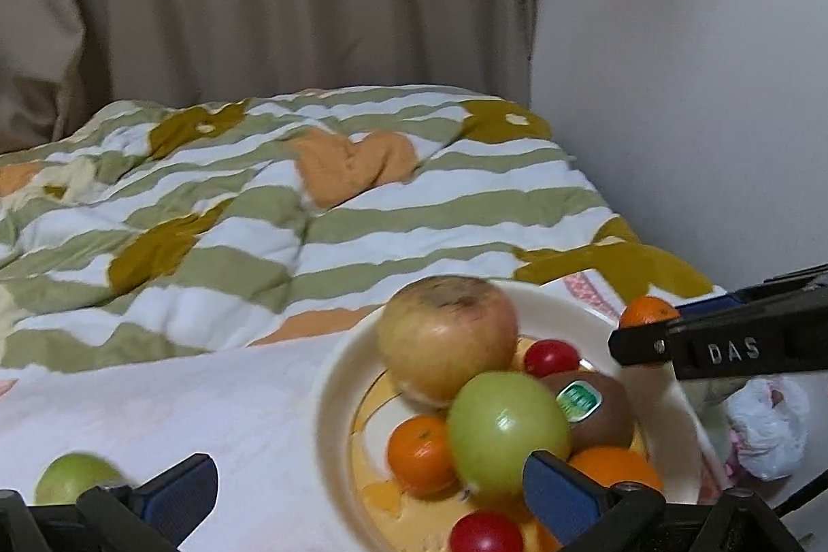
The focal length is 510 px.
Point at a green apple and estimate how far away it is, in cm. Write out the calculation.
Position in the image: (504, 417)
Edge pixels: (454, 464), (552, 395)
Apparent span = √((552 − 454)² + (464 − 395)²) = 120 px
Real span ≈ 5.0 cm
Distance from the camera = focal length × real span ÷ apparent span = 510 × 5.0 ÷ 120 = 21.2 cm
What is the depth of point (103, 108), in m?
1.076
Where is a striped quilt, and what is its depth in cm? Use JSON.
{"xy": [156, 233], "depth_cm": 70.2}
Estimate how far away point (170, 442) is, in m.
0.273
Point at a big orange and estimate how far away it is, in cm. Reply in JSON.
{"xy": [609, 466], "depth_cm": 19.1}
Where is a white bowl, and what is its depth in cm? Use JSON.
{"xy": [670, 427], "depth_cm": 23.6}
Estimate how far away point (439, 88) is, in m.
1.142
